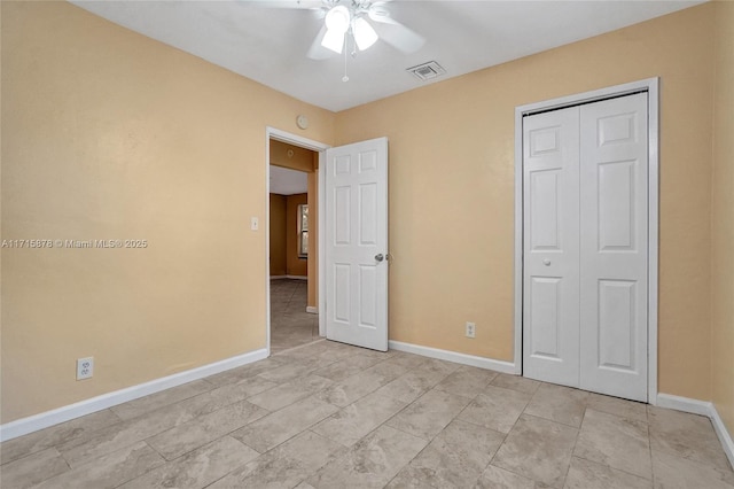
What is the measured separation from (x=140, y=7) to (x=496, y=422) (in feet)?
11.1

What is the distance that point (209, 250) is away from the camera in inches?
114

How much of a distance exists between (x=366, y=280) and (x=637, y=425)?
7.68ft

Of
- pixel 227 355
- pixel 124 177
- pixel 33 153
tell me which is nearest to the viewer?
pixel 33 153

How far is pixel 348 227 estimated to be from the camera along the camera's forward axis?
378 centimetres

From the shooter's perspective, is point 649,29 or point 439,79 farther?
point 439,79

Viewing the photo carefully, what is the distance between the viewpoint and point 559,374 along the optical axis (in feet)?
8.75

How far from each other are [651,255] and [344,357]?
2530 mm

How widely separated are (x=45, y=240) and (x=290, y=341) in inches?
92.7

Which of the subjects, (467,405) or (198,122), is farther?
(198,122)

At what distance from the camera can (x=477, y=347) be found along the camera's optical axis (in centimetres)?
305

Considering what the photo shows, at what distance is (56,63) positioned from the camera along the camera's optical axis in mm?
2121

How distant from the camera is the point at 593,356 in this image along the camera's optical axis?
253 cm

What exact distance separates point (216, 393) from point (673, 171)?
3454 mm

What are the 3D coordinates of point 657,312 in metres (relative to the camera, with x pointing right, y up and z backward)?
(1.92, -0.45, -2.31)

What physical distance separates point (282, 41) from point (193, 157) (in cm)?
113

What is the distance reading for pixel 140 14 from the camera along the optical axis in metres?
2.28

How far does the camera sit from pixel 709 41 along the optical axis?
218cm

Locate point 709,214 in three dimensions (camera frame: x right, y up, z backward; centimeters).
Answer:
(213, 19, -218)

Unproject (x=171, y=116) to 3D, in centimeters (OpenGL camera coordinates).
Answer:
(-149, 97, -267)

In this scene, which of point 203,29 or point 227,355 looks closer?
point 203,29

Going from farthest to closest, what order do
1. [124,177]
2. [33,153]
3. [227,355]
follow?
[227,355], [124,177], [33,153]

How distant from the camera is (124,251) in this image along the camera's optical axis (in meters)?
2.42
